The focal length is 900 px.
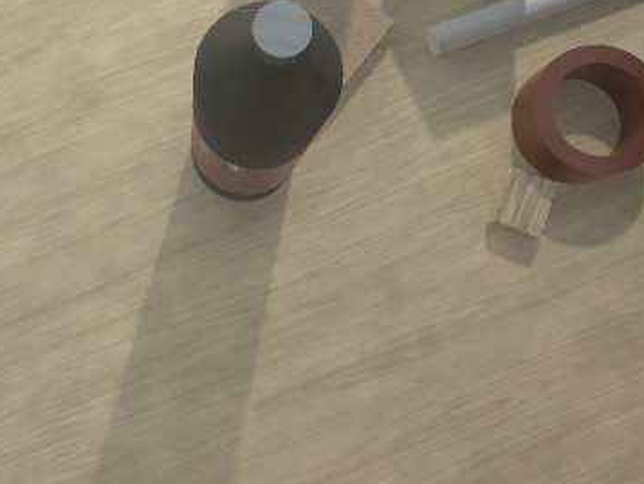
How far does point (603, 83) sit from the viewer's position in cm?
79.6

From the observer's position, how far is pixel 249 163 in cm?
57.9

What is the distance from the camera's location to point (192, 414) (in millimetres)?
728

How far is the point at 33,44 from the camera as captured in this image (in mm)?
736

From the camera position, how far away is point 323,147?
76.5cm

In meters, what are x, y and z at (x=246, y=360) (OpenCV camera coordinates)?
(-0.063, 0.096, 0.738)

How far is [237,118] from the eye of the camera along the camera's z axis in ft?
1.660

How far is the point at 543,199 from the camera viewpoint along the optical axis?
0.766m

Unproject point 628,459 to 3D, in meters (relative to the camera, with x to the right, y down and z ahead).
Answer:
(0.237, 0.170, 0.777)

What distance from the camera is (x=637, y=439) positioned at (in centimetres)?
78.0

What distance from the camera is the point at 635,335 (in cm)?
78.8
